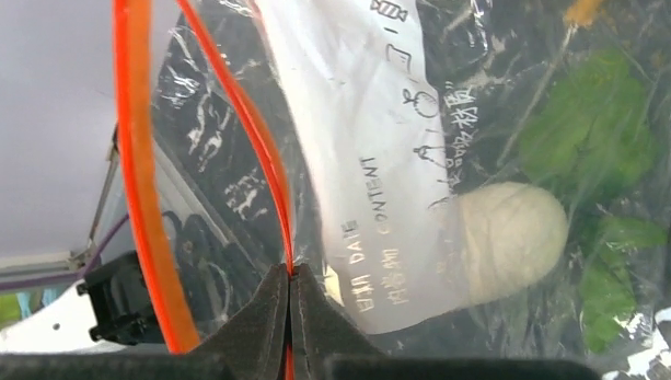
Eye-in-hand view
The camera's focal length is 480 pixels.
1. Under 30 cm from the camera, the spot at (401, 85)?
yes
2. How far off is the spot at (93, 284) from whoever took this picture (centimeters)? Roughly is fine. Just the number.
41
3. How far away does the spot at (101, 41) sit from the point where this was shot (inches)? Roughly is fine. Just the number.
23
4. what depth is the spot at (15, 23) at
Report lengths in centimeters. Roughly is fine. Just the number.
51
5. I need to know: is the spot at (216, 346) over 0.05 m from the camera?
yes
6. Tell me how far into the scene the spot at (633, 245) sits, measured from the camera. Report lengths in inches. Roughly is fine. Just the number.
12
